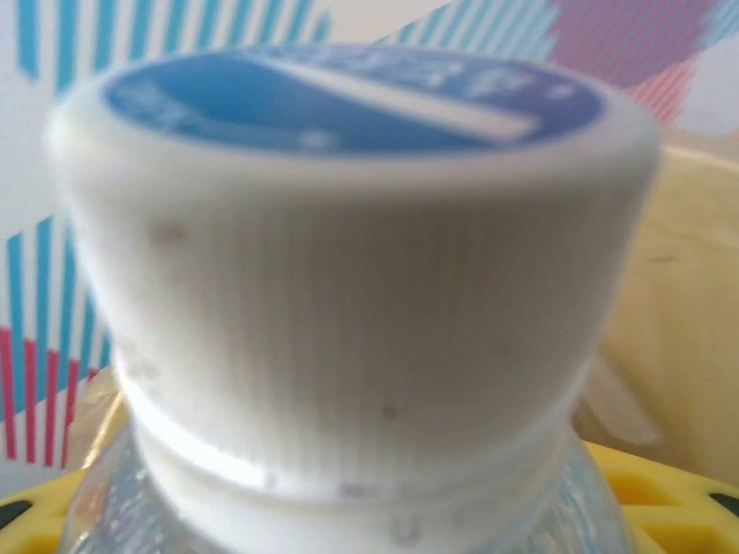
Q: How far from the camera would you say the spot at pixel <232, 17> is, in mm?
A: Maybe 139 mm.
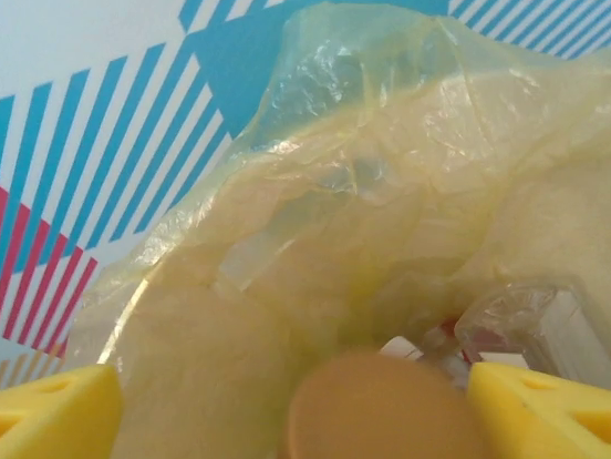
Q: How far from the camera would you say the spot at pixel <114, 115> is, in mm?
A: Maybe 147 mm.
